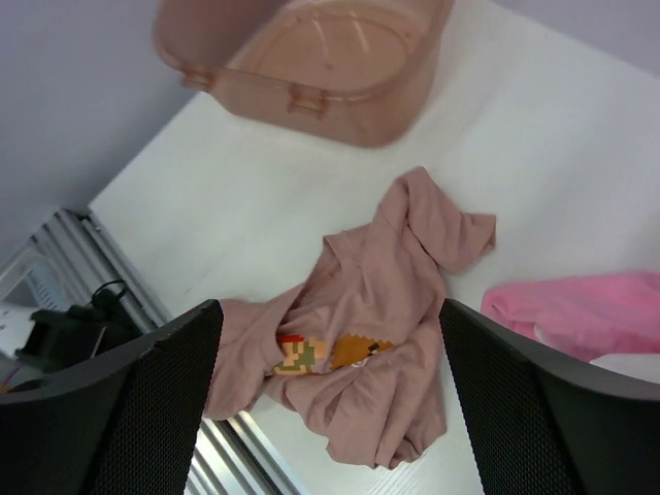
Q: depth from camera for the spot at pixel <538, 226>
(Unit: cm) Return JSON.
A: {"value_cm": 51.3}
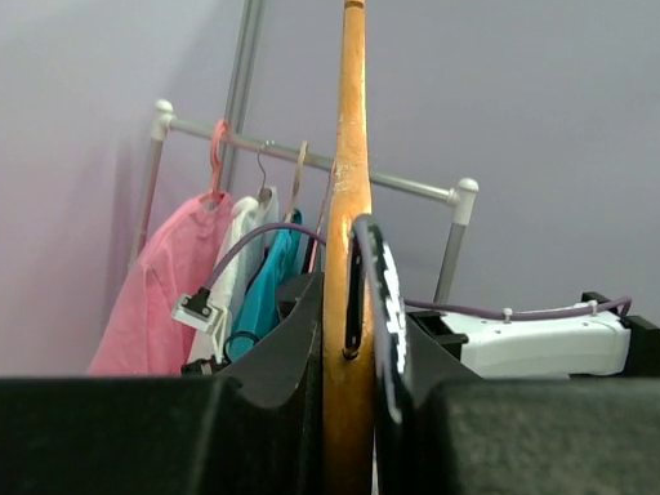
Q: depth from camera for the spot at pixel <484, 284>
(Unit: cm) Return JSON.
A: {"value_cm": 85.2}
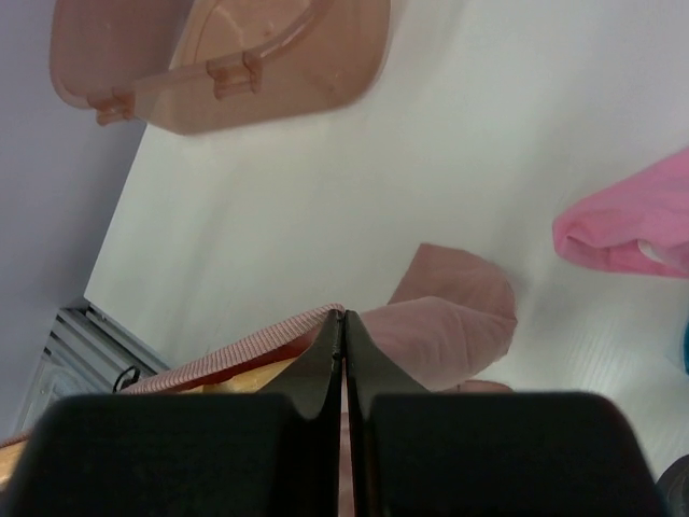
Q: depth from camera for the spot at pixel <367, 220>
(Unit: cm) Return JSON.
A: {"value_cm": 46.7}
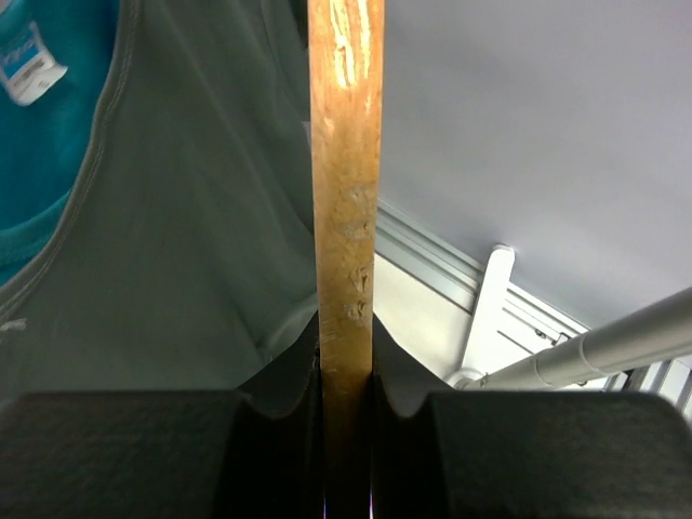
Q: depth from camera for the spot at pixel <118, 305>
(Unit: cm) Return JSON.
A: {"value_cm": 20.9}
